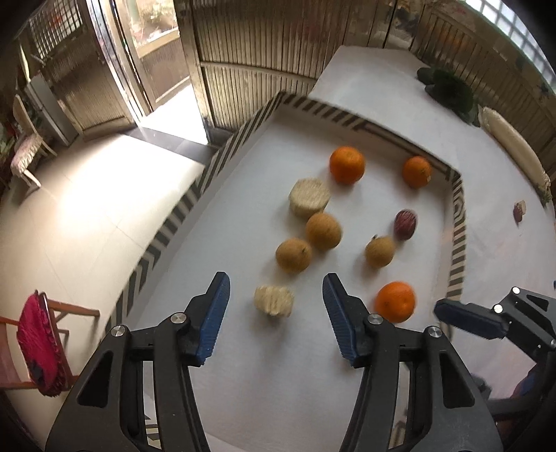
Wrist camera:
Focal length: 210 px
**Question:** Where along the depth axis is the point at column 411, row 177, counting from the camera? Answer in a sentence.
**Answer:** From where the picture was taken, the point at column 411, row 177 is about 18.0 centimetres away.

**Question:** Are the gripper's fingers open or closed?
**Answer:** They are open.

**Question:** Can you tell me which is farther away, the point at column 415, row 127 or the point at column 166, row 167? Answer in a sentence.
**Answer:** Comparing the point at column 166, row 167 and the point at column 415, row 127, the more distant object is the point at column 166, row 167.

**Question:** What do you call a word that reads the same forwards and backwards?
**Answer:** It is called a palindrome.

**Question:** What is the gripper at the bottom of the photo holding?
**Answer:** Nothing.

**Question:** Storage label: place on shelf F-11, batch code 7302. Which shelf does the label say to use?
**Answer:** The label says to use shelf F-11.

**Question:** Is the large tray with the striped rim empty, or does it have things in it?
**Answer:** It has several small round pieces scattered in it.

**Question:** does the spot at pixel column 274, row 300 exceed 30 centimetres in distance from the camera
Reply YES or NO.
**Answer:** NO

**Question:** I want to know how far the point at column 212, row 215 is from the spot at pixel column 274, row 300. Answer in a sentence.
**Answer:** The distance separating the point at column 212, row 215 and the spot at pixel column 274, row 300 is roughly 9.0 centimetres.

